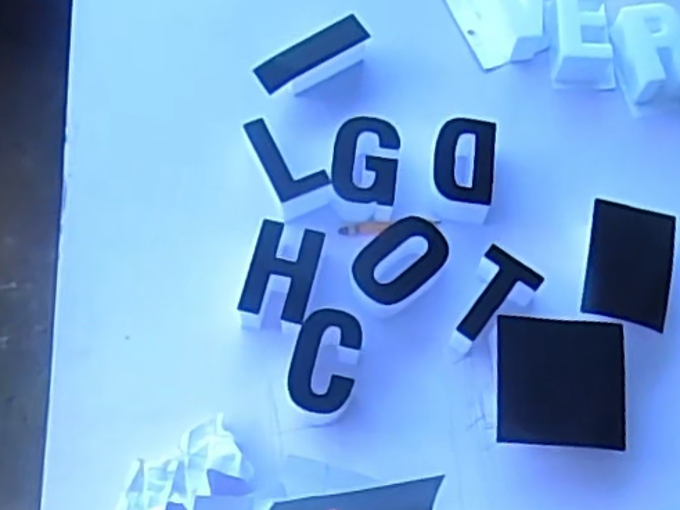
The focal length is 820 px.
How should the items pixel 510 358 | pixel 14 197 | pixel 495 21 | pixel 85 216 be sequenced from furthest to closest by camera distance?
pixel 14 197 > pixel 495 21 > pixel 85 216 > pixel 510 358

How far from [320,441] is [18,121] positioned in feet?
3.735

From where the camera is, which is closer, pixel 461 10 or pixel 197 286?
pixel 197 286

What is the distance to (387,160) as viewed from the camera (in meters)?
0.708

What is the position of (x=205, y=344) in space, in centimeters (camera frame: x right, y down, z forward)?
(-11.1, 7.4, 68.1)

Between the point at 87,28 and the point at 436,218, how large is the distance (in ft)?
1.257

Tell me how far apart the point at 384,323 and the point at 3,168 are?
1.022 m

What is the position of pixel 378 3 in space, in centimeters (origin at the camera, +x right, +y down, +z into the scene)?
(3.9, -25.3, 82.0)

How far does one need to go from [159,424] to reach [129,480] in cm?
5.0

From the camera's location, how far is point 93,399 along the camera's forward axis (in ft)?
2.141

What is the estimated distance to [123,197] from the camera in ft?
2.388

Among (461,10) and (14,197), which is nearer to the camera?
(461,10)

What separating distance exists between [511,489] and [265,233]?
0.935 ft

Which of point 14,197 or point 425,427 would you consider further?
point 14,197

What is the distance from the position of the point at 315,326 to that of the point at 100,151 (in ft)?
0.863

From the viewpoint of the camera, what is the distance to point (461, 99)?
783 mm

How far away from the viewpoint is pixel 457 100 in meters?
0.782

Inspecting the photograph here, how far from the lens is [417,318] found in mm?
693

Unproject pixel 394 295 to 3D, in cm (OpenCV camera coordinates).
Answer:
(4.4, 3.3, 66.7)

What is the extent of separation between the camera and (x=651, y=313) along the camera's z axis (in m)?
0.667

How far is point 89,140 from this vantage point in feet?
2.443

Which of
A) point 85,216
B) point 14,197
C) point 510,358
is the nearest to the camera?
point 510,358

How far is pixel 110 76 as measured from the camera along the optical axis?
0.772 m
